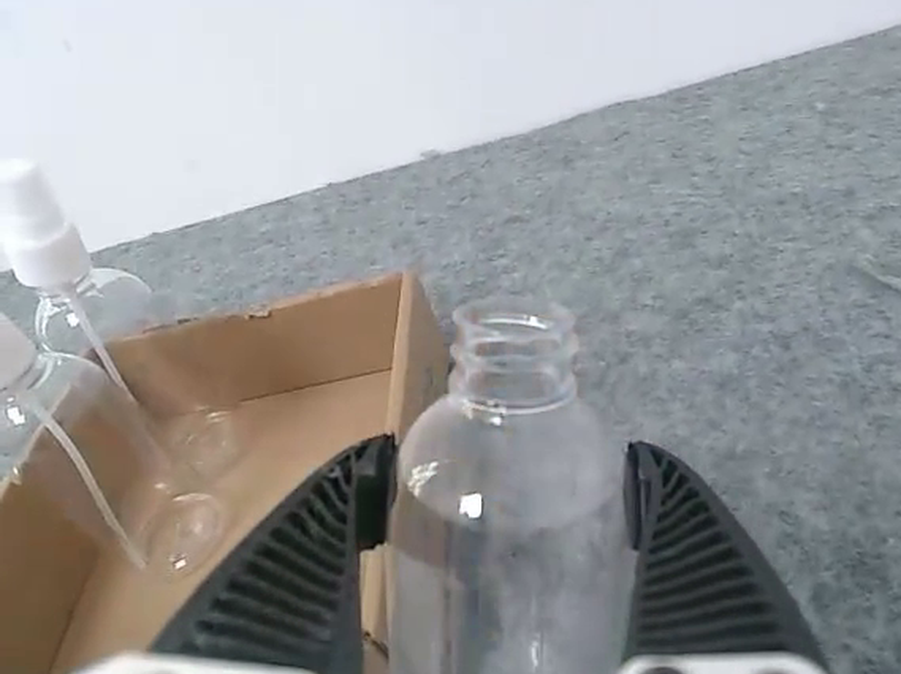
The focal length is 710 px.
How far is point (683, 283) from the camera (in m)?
0.333
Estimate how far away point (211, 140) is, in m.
0.454
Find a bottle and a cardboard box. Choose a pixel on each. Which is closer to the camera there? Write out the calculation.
Bottle: pixel (512, 564), depth ≈ 11.5 cm
Cardboard box: pixel (333, 367), depth ≈ 32.9 cm
Comparison: 11.5 < 32.9
Closer to the camera: bottle
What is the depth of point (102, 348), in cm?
26.6
